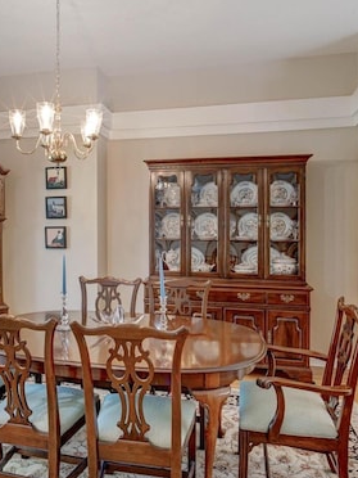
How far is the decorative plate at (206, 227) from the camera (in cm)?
436.3
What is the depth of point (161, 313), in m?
2.787
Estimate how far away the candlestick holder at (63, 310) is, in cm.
277.7
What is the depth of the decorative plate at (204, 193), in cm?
432.8
